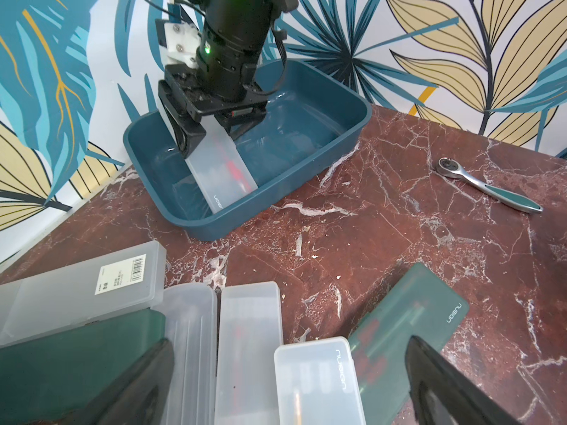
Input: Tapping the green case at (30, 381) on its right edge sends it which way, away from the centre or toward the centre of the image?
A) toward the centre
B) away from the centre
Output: B
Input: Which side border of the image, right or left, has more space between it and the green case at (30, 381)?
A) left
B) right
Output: B
